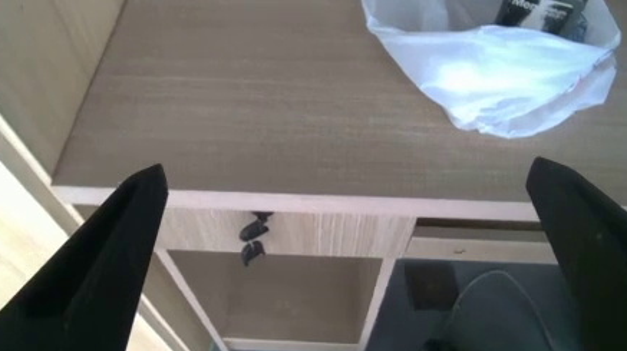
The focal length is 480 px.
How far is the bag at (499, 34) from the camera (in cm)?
39.2
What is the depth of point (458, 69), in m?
0.38
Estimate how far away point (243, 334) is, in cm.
91.5
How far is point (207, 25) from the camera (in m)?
0.50
